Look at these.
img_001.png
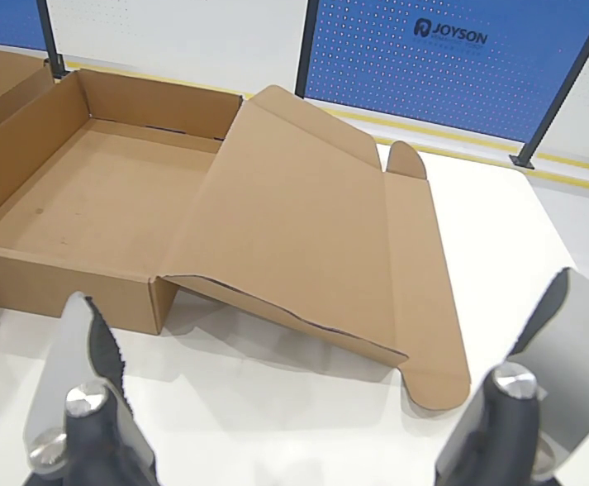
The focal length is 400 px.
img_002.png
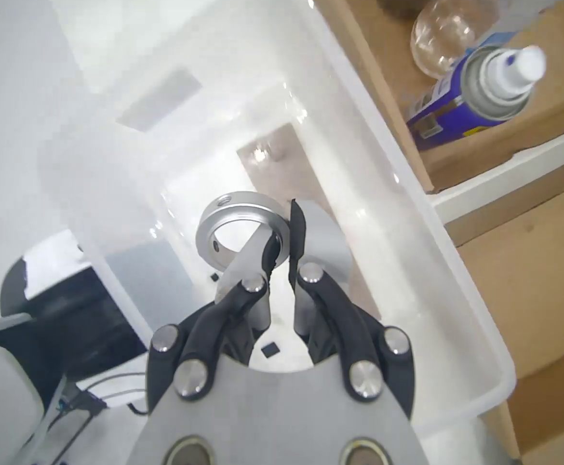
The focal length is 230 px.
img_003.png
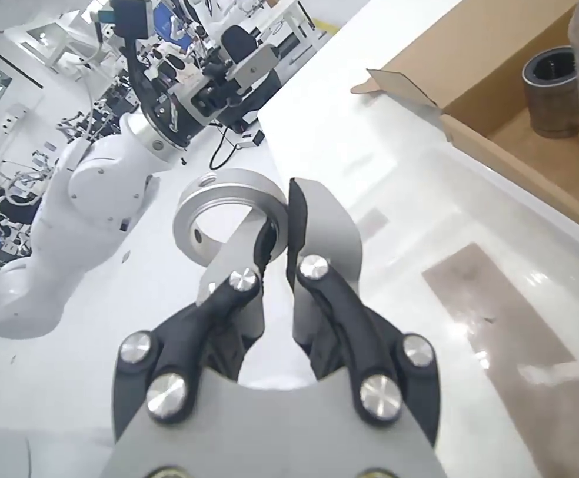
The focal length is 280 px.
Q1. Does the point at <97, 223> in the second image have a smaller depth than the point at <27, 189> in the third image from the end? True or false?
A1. True.

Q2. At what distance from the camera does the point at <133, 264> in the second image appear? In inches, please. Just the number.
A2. 6.8

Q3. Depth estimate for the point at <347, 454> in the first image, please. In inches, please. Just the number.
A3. 10.5

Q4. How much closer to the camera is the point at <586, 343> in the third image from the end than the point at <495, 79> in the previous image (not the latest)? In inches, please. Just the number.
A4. 0.9

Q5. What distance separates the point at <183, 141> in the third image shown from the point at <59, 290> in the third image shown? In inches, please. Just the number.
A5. 12.7

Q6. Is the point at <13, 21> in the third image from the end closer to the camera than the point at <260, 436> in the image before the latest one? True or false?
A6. False.

